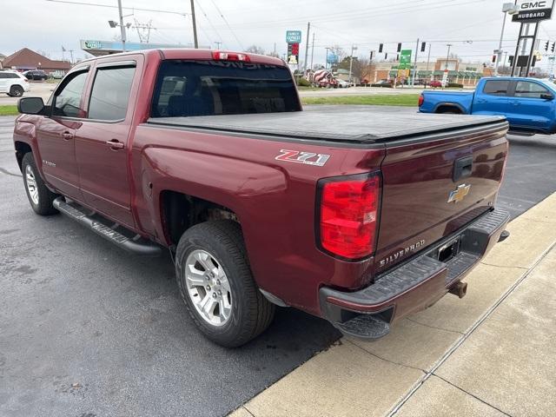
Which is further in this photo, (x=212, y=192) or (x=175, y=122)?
(x=175, y=122)

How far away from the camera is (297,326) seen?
10.3 feet

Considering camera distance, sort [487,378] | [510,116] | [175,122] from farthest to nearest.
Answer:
[510,116]
[175,122]
[487,378]

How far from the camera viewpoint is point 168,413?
228cm

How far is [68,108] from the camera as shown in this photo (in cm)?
431

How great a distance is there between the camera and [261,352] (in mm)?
2832

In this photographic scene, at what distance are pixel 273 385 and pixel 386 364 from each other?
0.73 m

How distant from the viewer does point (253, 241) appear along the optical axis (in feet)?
7.72

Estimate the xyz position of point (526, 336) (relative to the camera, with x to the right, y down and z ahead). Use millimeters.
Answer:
(1713, 885, 2941)

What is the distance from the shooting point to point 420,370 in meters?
2.59

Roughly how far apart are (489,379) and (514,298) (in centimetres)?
117

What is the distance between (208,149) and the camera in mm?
2555

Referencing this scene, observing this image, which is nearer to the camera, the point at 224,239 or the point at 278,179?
the point at 278,179

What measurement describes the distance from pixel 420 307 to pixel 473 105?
38.1 ft

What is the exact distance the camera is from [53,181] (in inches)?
186

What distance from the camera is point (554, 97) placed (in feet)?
35.7

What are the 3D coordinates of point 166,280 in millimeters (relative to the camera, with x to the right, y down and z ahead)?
(-1012, 650, 3863)

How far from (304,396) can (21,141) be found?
4733 millimetres

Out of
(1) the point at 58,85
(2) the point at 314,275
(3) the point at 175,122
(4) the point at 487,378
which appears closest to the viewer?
(2) the point at 314,275

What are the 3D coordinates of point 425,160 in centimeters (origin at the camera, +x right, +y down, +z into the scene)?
(76, -25, 221)

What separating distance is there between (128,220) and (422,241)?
2.36 metres

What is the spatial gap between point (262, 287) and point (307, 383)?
2.09ft

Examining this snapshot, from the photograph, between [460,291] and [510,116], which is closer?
[460,291]
